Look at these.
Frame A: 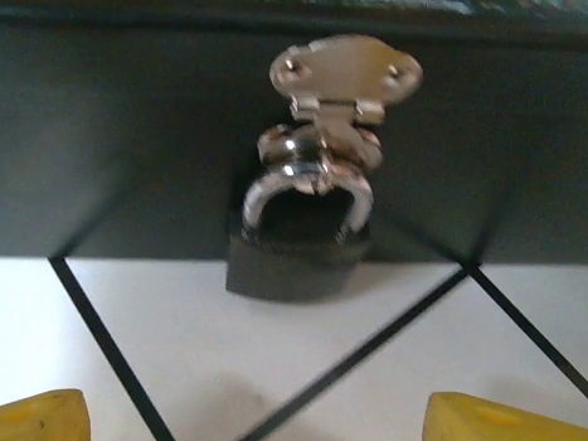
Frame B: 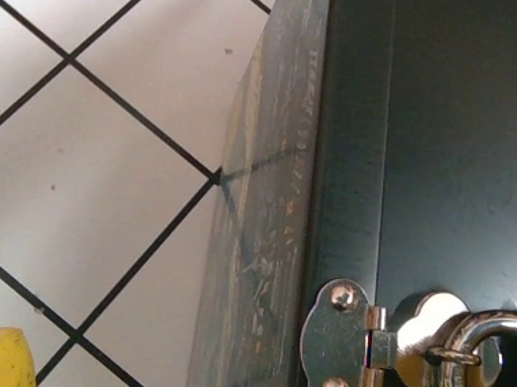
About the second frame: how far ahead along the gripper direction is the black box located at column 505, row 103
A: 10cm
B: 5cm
B: 5cm
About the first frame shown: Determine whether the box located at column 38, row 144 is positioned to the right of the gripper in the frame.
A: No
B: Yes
A: No
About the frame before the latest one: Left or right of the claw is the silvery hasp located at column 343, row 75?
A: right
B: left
A: right
